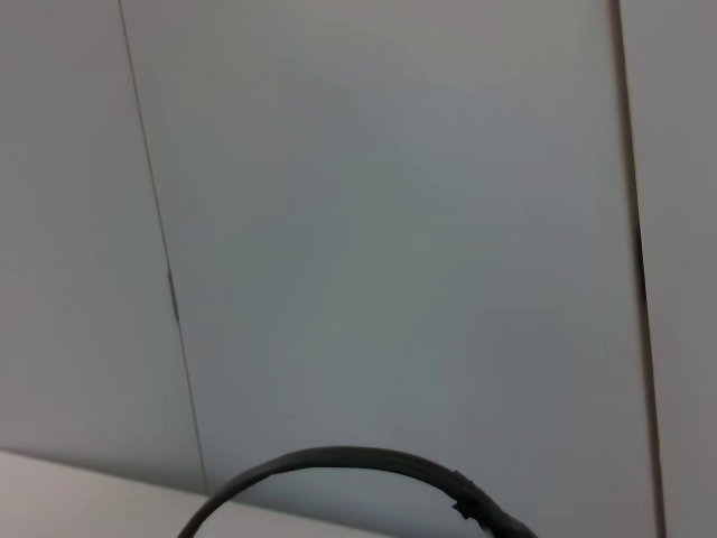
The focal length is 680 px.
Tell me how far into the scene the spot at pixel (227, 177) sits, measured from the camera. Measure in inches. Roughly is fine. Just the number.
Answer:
21
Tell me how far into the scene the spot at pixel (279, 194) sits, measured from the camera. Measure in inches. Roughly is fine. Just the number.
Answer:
20
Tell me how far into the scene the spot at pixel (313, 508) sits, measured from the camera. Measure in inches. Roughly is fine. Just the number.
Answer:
22
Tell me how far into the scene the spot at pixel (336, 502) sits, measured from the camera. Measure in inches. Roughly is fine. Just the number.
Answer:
21
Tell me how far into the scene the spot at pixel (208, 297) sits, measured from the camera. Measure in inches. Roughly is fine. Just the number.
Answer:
23
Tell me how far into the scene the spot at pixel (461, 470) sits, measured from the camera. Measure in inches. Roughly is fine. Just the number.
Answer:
19
